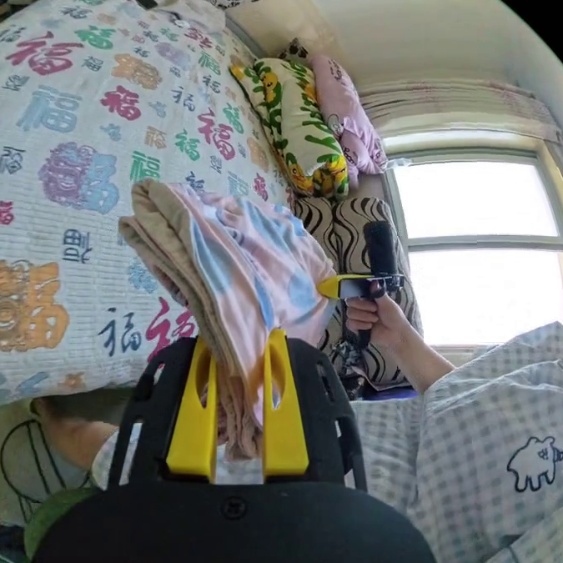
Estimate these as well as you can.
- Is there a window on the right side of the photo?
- Yes, there is.
- Straight-line distance, the green-and-yellow patterned pillow at pixel (291, 124) to the bed at pixel (87, 166), in metres? Format: JSON
- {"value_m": 1.23}
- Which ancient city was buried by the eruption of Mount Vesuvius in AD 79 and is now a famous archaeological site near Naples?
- The city was Pompeii.
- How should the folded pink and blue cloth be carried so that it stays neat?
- Grip all layers together, keep level
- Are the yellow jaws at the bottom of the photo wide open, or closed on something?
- The jaws are closed on a piece of fabric.
